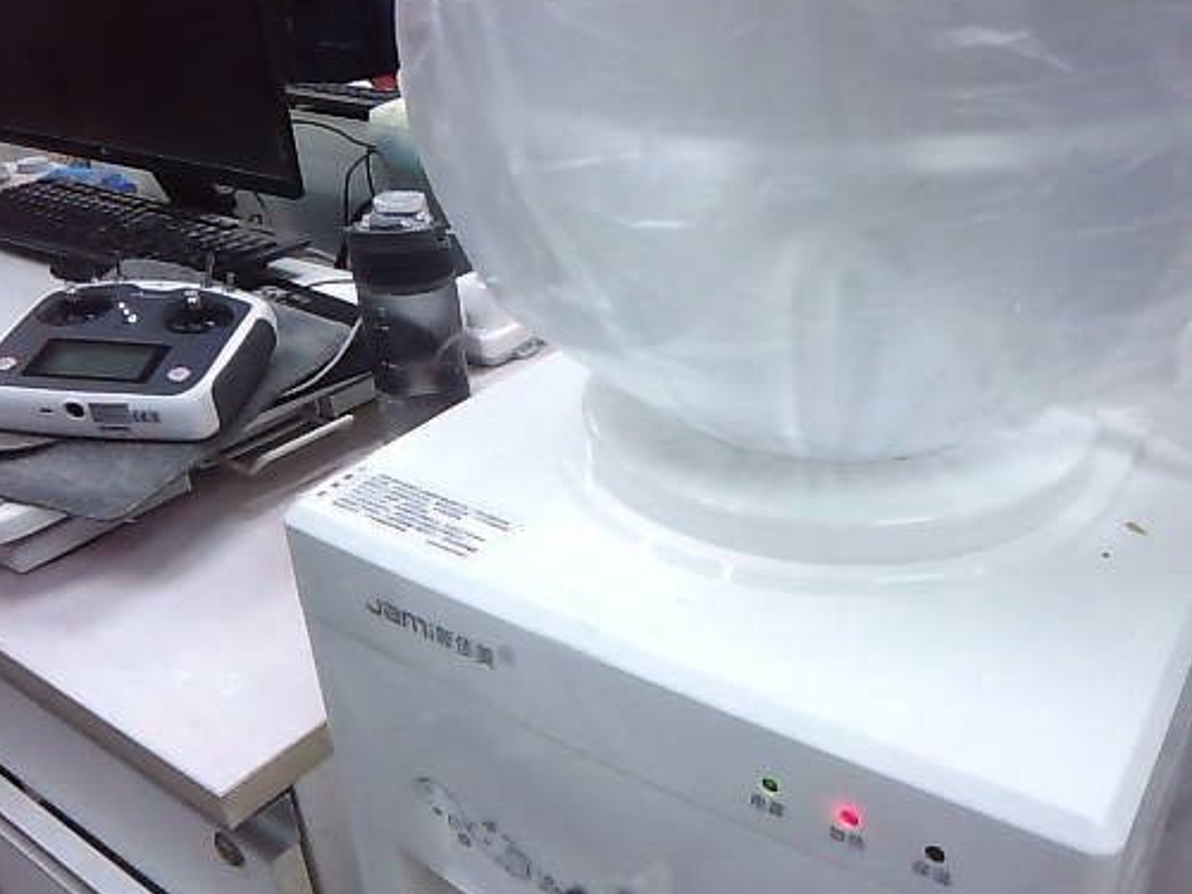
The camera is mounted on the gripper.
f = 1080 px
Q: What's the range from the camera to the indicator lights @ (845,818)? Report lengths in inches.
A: 11.6
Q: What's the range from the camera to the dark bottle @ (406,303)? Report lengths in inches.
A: 29.9
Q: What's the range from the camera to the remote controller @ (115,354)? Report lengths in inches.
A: 29.2
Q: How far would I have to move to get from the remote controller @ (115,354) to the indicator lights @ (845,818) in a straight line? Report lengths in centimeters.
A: 64.7
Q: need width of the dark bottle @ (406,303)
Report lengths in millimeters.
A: 68
